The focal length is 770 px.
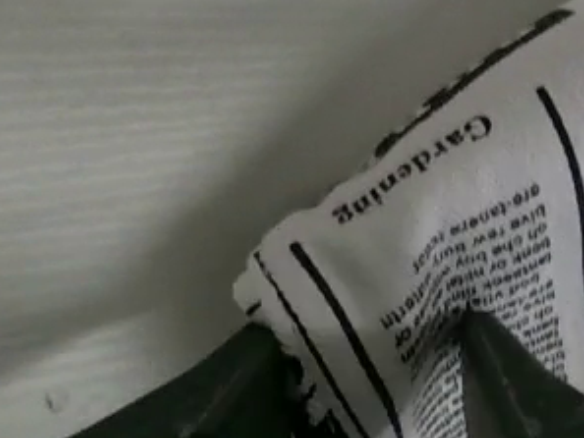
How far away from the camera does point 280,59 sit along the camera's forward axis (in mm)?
146

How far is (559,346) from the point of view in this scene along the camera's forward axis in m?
0.159

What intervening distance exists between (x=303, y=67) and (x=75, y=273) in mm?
56

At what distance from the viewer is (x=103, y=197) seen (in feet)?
0.446

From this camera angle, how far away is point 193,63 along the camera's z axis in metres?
0.136

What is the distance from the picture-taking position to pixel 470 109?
14.3cm

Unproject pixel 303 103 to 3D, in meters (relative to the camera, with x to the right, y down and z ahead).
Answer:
(0.003, -0.023, 0.152)

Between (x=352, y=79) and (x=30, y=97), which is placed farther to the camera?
(x=352, y=79)

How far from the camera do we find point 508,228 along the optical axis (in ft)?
0.477

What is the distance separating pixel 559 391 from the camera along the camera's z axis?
9.4 centimetres

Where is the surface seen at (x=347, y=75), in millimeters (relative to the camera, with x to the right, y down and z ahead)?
(11, -29, 156)

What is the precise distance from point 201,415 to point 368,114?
87 millimetres

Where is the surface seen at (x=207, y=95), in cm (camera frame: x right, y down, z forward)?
(-1.4, -2.2, 14.0)

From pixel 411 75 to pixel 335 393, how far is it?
0.070 meters

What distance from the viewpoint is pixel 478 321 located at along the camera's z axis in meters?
0.129

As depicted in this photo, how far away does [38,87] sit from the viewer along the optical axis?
0.406 ft

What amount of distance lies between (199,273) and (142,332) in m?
0.015

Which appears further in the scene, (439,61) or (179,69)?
(439,61)

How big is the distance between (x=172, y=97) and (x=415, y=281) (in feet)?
0.176

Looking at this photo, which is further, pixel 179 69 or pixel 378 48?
pixel 378 48

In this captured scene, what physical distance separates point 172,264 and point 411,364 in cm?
4.9
